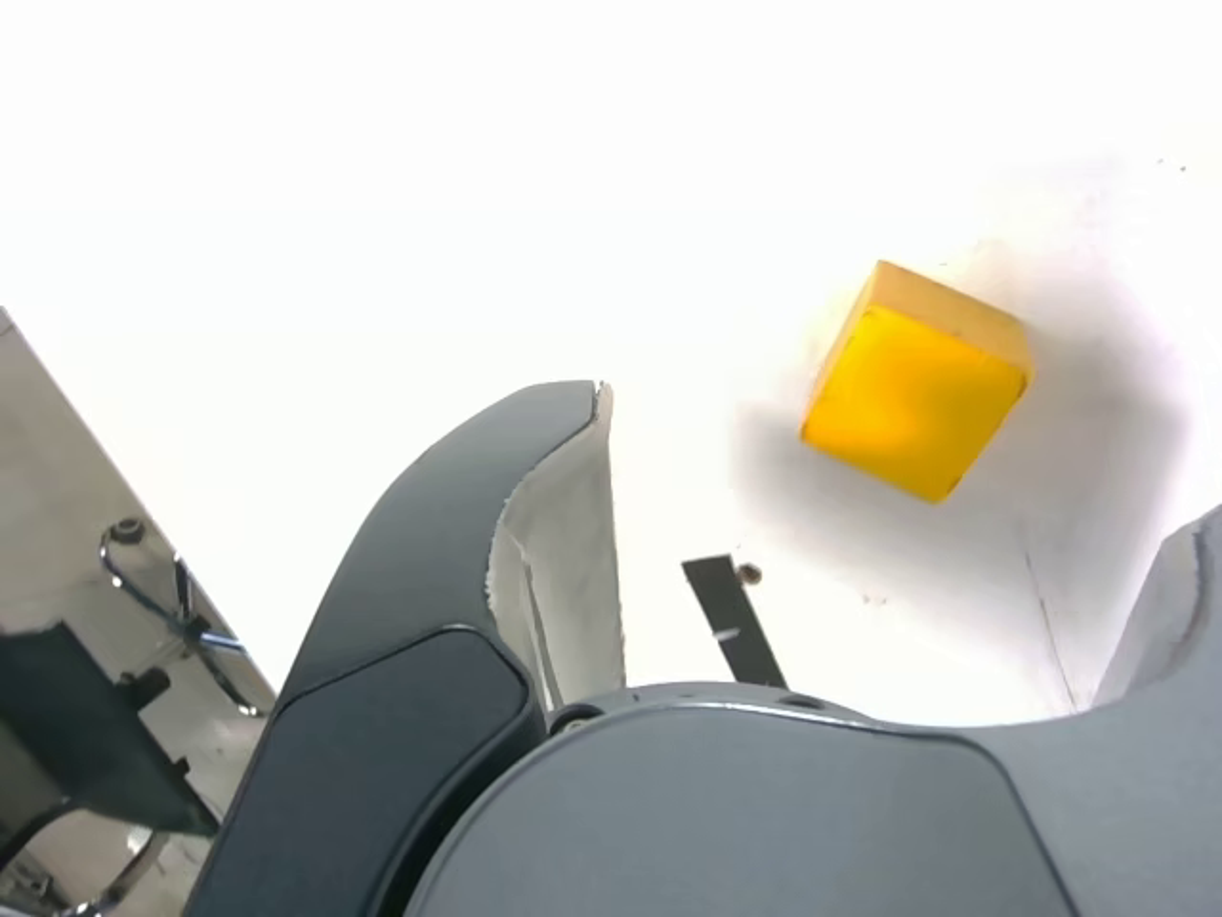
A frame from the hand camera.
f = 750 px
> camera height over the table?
The camera is at 216 mm.
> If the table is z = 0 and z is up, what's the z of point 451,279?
It's 0 mm up.
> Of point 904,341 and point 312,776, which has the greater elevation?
Point 312,776 is higher.
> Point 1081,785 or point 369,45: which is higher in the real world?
It's point 1081,785.
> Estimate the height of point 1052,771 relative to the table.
Its height is 172 mm.
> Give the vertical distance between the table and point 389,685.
It's 177 mm up.
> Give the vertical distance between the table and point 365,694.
It's 179 mm up.
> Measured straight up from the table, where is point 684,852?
It's 185 mm up.
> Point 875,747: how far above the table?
It's 175 mm up.
